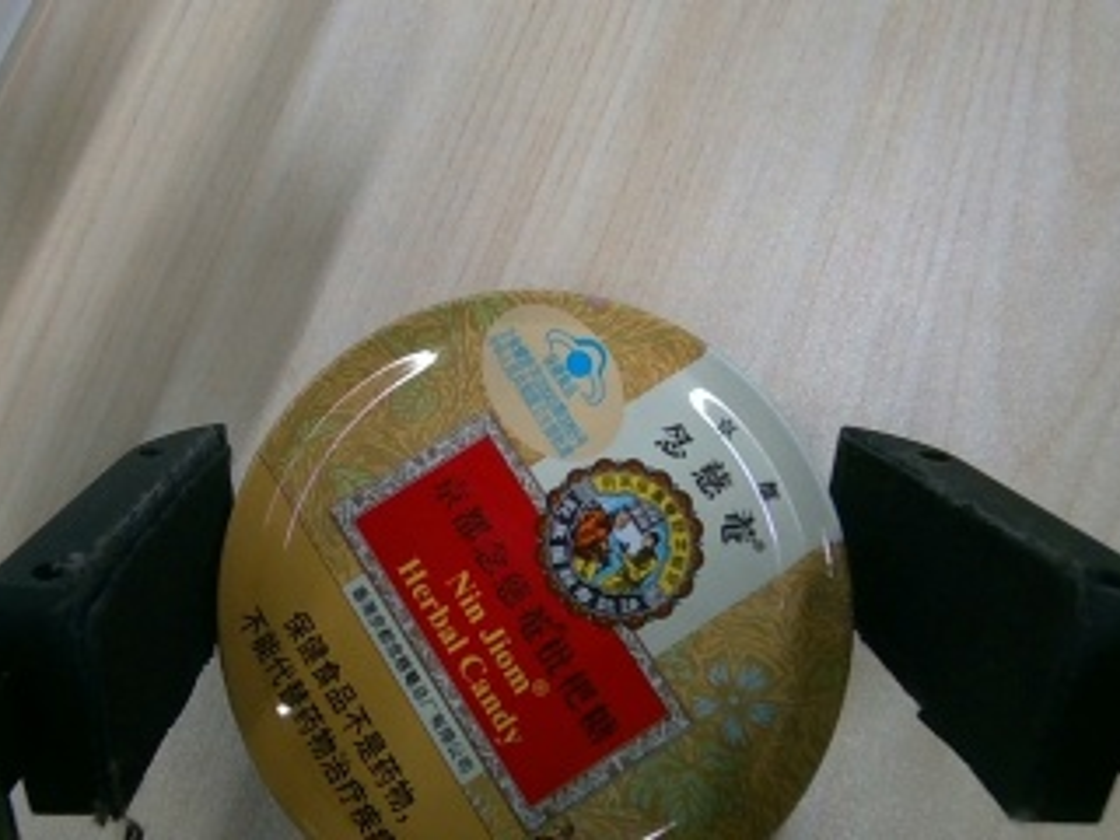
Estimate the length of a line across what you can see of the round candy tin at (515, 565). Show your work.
Actual size ≈ 6.2 cm
Edges: (225, 565), (841, 565)
Size in the image = 841 - 225 = 616 px
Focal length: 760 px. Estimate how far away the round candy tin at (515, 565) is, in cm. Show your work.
Distance = focal length × actual size / size in the image = 760 × 6.2 / 616 = 7.6 cm
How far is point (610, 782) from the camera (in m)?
0.081
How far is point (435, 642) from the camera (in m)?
0.084
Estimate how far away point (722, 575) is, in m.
0.084
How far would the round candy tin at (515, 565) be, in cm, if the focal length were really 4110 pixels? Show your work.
Distance = focal length × actual size / size in the image = 4110 × 6.2 / 616 = 41.4 cm
